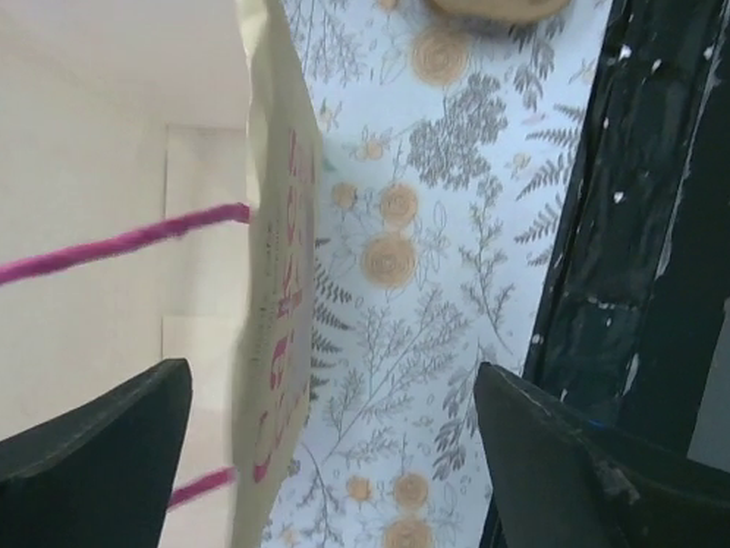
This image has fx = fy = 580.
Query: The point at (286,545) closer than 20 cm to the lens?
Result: no
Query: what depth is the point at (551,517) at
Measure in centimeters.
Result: roughly 10.1 cm
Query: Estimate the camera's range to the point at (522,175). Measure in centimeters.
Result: roughly 41.7 cm
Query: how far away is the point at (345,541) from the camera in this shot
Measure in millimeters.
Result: roughly 433 mm
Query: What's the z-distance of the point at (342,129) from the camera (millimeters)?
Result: roughly 414 mm
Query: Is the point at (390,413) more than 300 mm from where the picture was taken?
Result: yes
